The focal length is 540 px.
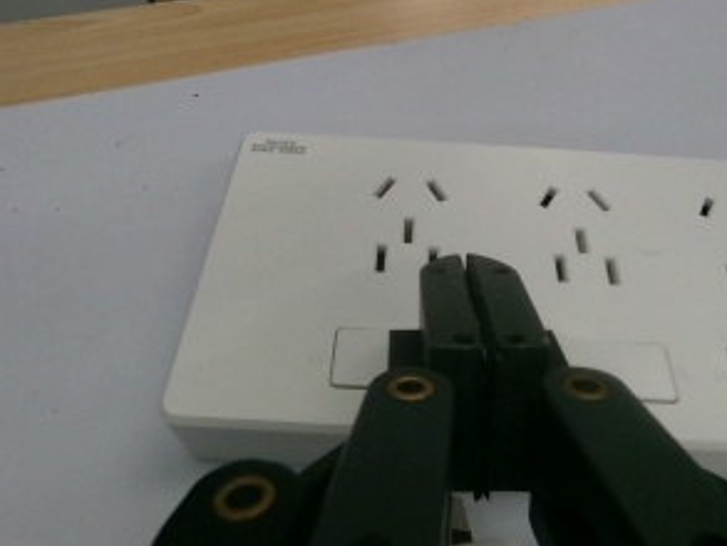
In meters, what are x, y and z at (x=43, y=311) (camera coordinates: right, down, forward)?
(-0.087, 0.011, 0.154)

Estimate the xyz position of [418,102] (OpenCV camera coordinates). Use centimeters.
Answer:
(2.1, -6.5, 20.3)

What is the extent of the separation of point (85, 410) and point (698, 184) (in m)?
0.173

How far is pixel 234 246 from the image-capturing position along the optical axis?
135 millimetres

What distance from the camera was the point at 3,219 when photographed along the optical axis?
17.3cm

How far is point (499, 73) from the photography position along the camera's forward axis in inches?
8.38

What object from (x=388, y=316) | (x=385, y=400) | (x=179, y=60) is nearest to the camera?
(x=385, y=400)

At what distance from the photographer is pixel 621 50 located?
221mm

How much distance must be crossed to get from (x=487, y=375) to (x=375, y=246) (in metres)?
0.062

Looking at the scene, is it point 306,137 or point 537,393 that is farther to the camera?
point 306,137

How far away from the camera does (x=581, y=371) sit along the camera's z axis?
73mm

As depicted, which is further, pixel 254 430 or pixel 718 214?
pixel 718 214

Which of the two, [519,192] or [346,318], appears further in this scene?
[519,192]

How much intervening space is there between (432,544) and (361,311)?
3.01 inches

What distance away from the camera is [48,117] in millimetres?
199

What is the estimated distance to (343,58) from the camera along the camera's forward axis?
0.219m

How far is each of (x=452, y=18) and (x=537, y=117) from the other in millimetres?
109

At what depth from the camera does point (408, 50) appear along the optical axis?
0.222 meters

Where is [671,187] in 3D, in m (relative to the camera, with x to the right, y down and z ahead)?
(0.086, -0.024, 0.143)

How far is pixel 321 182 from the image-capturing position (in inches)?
5.76

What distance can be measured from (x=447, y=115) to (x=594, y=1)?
156 mm

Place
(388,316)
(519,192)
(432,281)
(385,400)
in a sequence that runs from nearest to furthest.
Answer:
1. (385,400)
2. (432,281)
3. (388,316)
4. (519,192)

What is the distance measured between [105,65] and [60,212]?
0.365 feet
